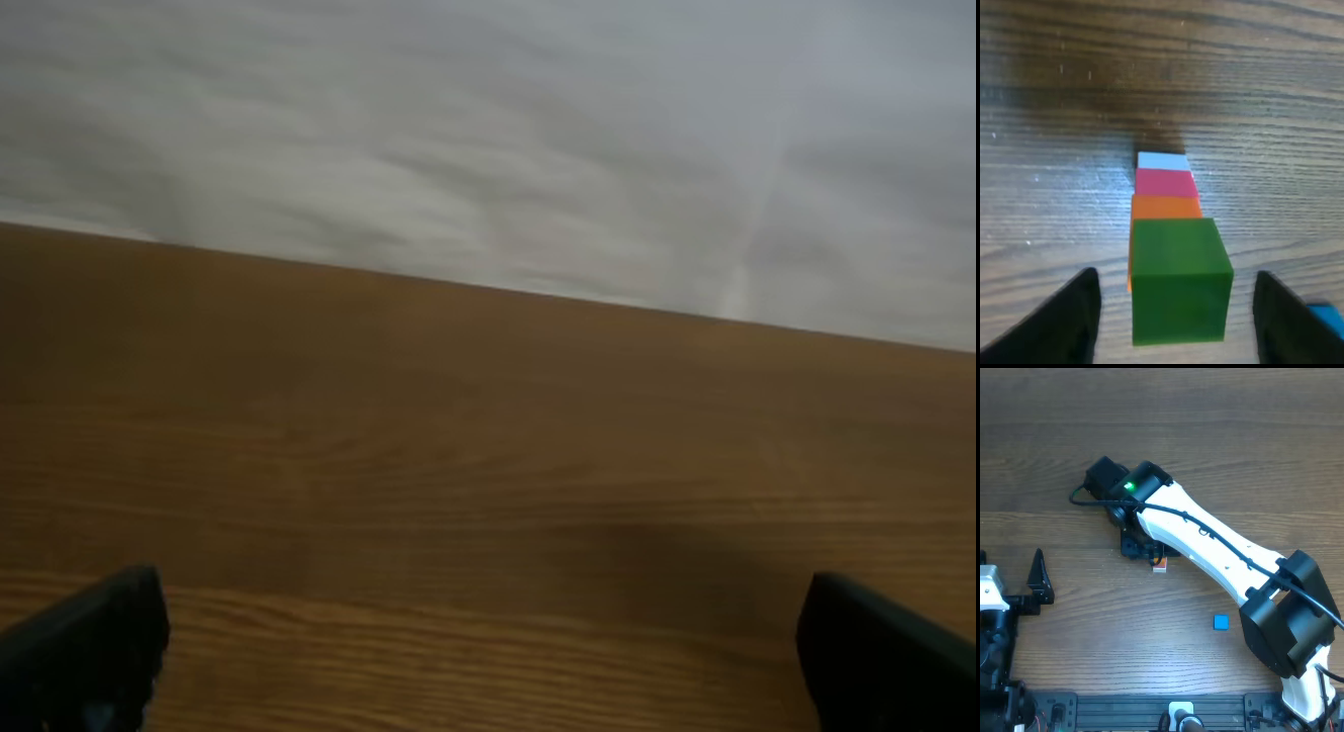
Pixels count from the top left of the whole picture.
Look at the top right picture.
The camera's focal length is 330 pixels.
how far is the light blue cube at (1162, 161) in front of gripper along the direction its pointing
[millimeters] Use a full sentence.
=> The forward offset of the light blue cube at (1162, 161) from the gripper's fingertips along the approach axis is 78 mm.
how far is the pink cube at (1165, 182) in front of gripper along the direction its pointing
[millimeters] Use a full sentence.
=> The forward offset of the pink cube at (1165, 182) from the gripper's fingertips along the approach axis is 51 mm.
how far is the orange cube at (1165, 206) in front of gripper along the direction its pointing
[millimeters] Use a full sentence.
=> The forward offset of the orange cube at (1165, 206) from the gripper's fingertips along the approach axis is 29 mm.
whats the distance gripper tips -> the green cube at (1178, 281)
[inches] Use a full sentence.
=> The separation between the fingertips and the green cube at (1178, 281) measures 0.7 in.
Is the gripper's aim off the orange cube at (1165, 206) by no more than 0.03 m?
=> Yep.
